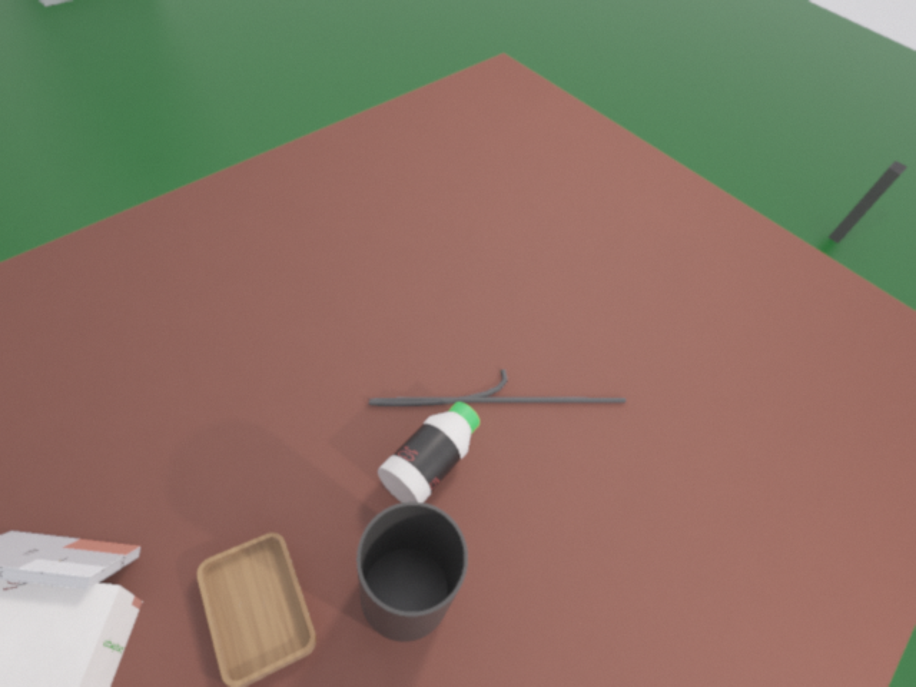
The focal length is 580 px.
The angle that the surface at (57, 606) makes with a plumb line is 90 deg.
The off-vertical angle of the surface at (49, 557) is 33 deg.
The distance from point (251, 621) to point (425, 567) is 14.0 centimeters.
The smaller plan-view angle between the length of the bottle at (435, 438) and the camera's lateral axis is 51 deg.
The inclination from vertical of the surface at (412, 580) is 90 deg.
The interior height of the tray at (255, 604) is 1.0 centimeters.
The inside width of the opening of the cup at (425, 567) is 7.0 centimeters.
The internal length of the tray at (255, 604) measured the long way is 9.0 centimeters.
